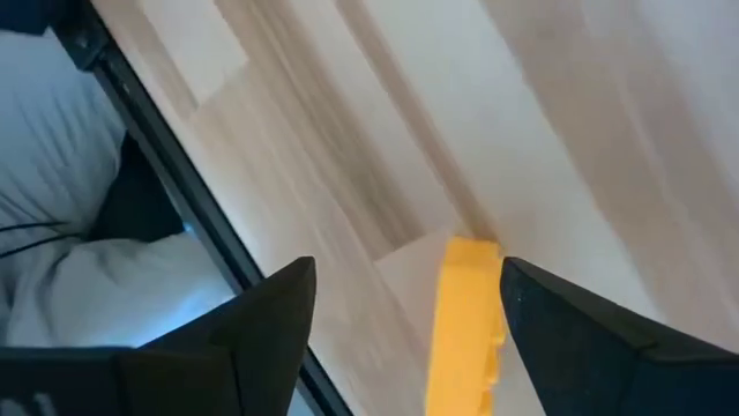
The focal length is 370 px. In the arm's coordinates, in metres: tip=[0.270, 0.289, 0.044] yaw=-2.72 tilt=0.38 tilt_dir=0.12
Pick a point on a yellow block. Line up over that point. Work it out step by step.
Yellow block: at (464, 324)
Going straight down, the gripper lands at: (441, 232)
Error right in the picture: about 0.014 m
Error up in the picture: about -0.020 m
Picture right, in the arm's axes = (cos(yaw), sin(yaw)) = (cos(-2.72), sin(-2.72)) = (-0.912, -0.409)
Picture up, in the arm's axes = (-sin(yaw), cos(yaw)) = (0.409, -0.912)
Move = error right * picture right + error up * picture up = 0.014 * (-0.912, -0.409) + (-0.020) * (0.409, -0.912) = (-0.021, 0.013) m
New position = tip + move = (0.270, 0.289) + (-0.021, 0.013) = (0.249, 0.302) m
Length of the move = sqrt((-0.021)^2 + 0.013^2) = 0.025 m
Lined up before moving (within 0.02 m)? 0.025 >= 0.02, so no
